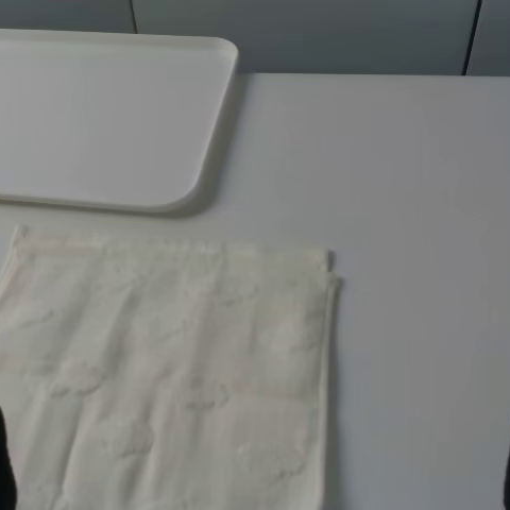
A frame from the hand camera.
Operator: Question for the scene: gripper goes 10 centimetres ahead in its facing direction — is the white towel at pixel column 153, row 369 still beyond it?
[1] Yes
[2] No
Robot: 1
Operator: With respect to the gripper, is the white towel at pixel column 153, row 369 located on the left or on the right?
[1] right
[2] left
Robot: 2
